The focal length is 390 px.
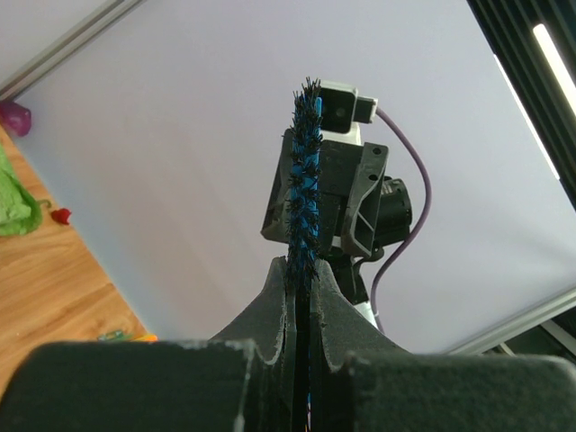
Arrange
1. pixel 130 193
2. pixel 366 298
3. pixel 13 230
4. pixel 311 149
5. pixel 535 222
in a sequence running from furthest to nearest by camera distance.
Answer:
pixel 130 193
pixel 535 222
pixel 13 230
pixel 366 298
pixel 311 149

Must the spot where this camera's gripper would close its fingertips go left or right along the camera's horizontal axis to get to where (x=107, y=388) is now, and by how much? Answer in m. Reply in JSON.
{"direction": "left", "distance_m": 0.020}

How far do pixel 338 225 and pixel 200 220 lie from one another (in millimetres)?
613

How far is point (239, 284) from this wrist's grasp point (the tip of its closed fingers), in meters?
0.786

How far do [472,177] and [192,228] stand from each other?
624 millimetres

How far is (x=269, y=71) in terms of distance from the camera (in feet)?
2.671

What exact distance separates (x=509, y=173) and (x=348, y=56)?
1.352ft

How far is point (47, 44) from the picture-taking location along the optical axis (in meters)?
0.819

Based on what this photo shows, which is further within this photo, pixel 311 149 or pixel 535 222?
pixel 535 222

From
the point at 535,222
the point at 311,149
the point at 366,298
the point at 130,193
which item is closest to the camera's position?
the point at 311,149

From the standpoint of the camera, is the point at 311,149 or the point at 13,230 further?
the point at 13,230

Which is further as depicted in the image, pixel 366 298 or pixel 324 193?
pixel 366 298

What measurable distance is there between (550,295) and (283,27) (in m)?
0.813

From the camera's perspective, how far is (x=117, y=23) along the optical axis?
0.830 meters

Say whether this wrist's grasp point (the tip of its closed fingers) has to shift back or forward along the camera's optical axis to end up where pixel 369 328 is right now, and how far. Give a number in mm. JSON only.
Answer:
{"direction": "back", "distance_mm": 67}

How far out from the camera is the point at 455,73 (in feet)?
2.504

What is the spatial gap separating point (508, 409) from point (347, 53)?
83.7 centimetres

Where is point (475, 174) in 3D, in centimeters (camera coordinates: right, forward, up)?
(39.4, 79.6, 8.8)

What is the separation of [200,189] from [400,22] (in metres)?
0.542

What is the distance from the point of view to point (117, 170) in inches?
35.06

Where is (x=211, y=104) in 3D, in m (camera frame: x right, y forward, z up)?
(-0.161, 0.842, 0.237)

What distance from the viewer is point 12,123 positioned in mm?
840

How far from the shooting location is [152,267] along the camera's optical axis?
926 millimetres

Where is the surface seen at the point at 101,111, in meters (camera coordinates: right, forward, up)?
(-0.407, 0.869, 0.229)

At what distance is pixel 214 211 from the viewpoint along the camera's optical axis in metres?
0.886

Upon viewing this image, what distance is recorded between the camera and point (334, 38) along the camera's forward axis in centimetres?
78.3

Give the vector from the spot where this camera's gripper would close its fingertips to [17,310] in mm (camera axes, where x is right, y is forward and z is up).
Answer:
(-439, 488, -133)
